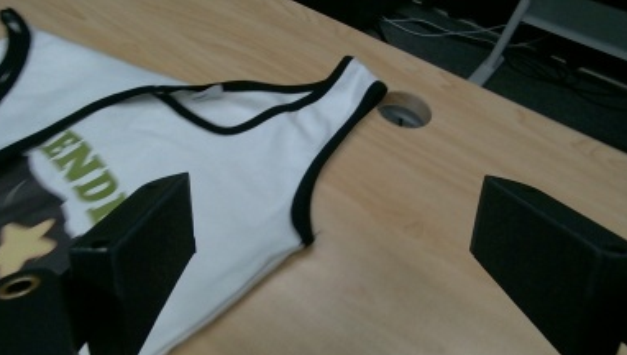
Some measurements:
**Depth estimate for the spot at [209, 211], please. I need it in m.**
0.23 m

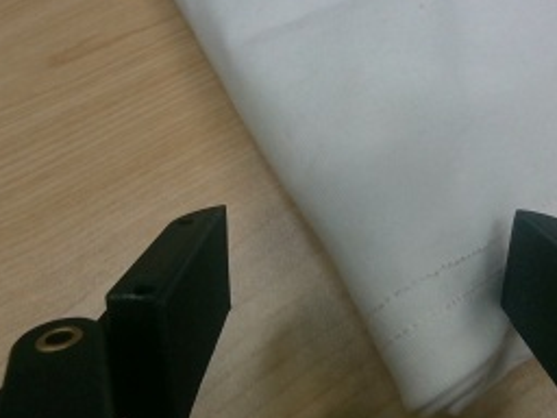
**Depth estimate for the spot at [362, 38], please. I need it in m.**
0.11 m

